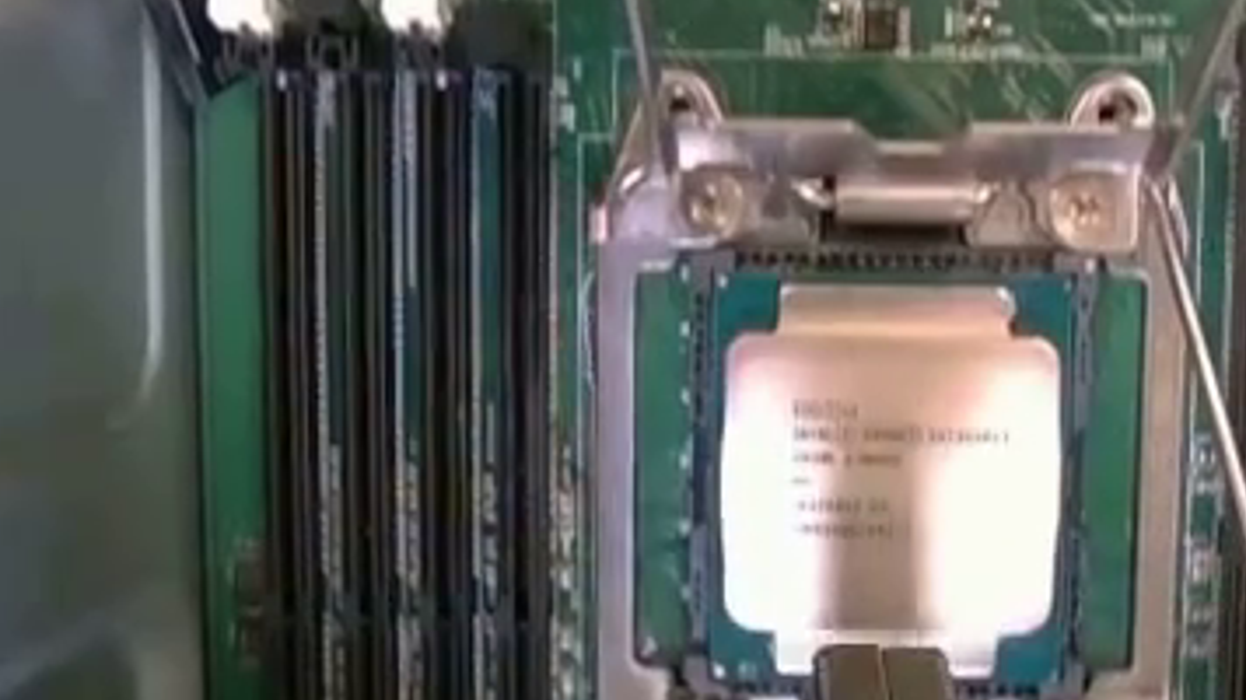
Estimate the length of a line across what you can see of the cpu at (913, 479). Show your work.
Actual size ≈ 4.3 cm
Opposite edges: (719, 479), (1062, 479)
Size in pixels = 1062 − 719 = 343 px
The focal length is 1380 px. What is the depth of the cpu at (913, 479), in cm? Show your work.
Depth = focal length × actual size / size in pixels = 1380 × 4.3 / 343 = 17.3 cm
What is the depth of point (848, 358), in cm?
17.3
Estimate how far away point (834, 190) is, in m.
0.17
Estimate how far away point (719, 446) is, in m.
0.17
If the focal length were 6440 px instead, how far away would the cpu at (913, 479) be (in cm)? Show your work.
Depth = focal length × actual size / size in pixels = 6440 × 4.3 / 343 = 80.7 cm
